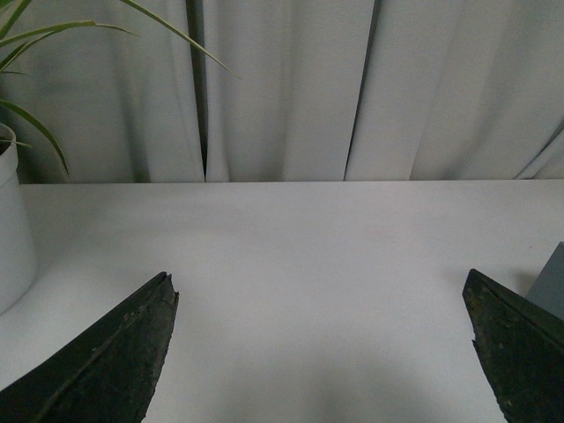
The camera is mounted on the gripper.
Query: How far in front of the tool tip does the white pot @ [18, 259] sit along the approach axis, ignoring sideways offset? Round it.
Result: That'd be 0.17 meters.
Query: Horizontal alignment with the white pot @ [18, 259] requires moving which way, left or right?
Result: For the white pot @ [18, 259], it's left.
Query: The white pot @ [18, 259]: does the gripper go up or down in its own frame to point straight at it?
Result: Move the gripper down.
